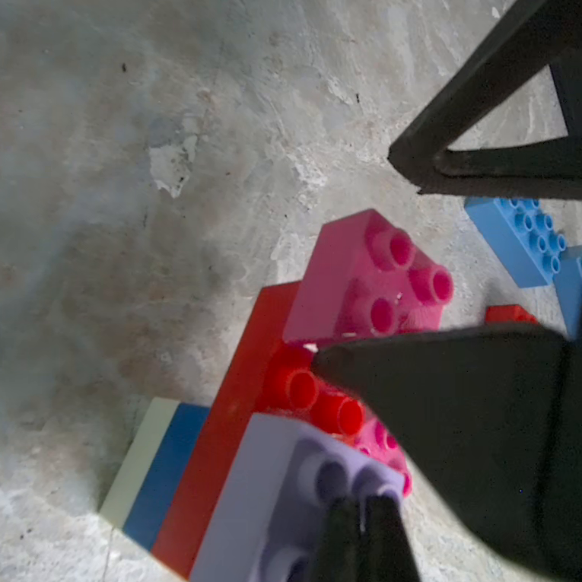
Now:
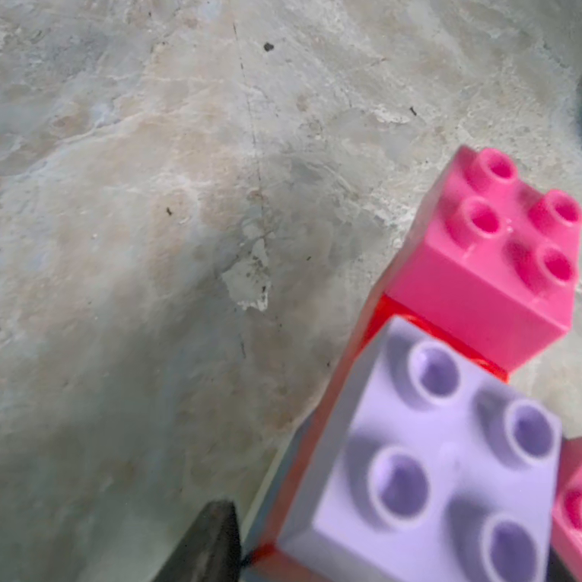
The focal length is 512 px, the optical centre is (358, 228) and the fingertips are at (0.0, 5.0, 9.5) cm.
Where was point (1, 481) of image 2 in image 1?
out of view
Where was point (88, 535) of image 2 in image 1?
out of view
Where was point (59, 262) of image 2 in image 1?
[3, 58]
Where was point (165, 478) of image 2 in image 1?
[37, 297]
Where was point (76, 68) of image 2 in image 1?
out of view
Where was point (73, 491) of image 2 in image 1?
out of view
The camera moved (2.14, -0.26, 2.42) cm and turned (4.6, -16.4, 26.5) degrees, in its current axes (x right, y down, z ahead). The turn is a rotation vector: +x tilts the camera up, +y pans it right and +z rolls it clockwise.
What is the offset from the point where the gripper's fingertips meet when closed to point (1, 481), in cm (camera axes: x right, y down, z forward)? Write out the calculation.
In image 1: out of view, so can't triangulate
Depth by eye: about 11.9 cm
Right of the camera: about -8.3 cm
Down from the camera: about 5.5 cm
Offset = (right, down, depth) - fingertips = (-8.3, 5.5, 11.9) - (0.0, 5.0, 9.5) = (-8.3, 0.5, 2.4) cm
Between the fingers? no
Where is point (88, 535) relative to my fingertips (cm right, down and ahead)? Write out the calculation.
In image 1: out of view, so can't triangulate
Depth by eye: about 12.0 cm
Right of the camera: about -6.3 cm
Down from the camera: about 6.8 cm
Offset = (right, down, depth) - fingertips = (-6.3, 6.8, 12.0) - (0.0, 5.0, 9.5) = (-6.3, 1.8, 2.5) cm
Between the fingers? no
